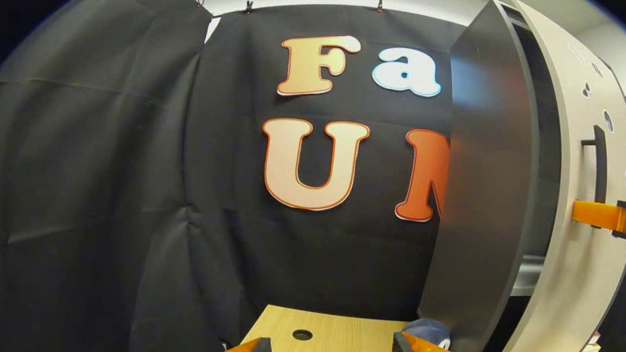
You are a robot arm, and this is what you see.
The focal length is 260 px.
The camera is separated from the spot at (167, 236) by 0.70 m.
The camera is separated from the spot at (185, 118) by 0.79 m.
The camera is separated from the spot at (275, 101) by 0.85 m.
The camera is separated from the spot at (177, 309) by 0.65 m.
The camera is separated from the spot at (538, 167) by 0.26 m.
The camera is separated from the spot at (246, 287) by 0.86 m.
